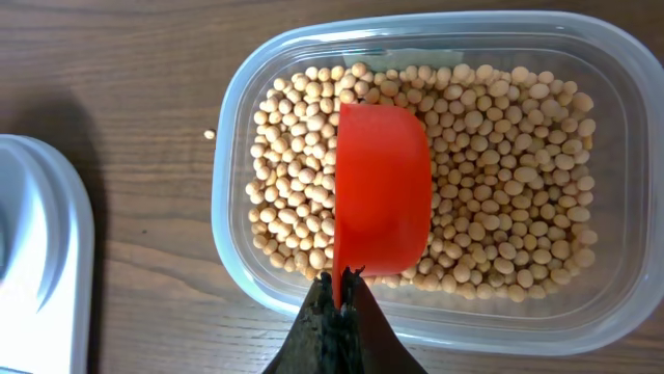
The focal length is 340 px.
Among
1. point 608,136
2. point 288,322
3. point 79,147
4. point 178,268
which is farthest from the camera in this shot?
point 79,147

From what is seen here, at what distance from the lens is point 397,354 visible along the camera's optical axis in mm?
60

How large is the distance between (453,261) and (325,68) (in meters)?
0.099

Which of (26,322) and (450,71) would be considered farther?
(26,322)

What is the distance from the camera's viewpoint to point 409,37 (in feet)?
0.423

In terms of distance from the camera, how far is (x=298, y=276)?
14.3 cm

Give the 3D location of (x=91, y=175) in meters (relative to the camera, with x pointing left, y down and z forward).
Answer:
(0.176, -0.008, 0.248)

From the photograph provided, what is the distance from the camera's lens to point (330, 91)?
0.147 m

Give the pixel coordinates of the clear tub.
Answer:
(223, 187)

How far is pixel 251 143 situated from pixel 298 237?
46 mm

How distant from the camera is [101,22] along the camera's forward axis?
0.254 m

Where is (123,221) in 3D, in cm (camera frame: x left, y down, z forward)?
(14.6, 2.6, 23.9)

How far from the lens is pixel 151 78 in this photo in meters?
0.240

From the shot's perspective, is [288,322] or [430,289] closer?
[430,289]

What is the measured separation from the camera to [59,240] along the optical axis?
214 millimetres

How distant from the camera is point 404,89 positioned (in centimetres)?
14.4

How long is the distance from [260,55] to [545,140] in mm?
122

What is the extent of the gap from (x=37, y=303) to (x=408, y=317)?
0.775ft

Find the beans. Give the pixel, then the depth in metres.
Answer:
[498,156], 0.140 metres

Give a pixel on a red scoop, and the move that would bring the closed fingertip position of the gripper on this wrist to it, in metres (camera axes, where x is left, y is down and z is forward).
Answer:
(383, 192), offset (-0.016, -0.033, 0.003)
